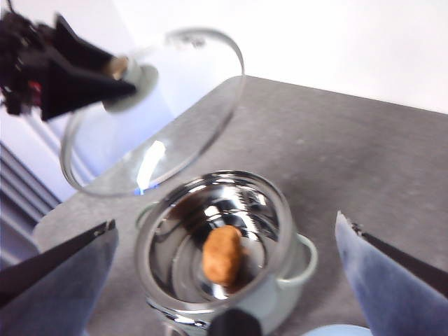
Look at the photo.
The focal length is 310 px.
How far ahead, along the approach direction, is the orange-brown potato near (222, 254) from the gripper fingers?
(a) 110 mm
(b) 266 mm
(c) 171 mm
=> b
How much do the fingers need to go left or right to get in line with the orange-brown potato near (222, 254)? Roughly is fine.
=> 10 mm left.
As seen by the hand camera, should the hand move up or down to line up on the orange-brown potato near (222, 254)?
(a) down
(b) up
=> a
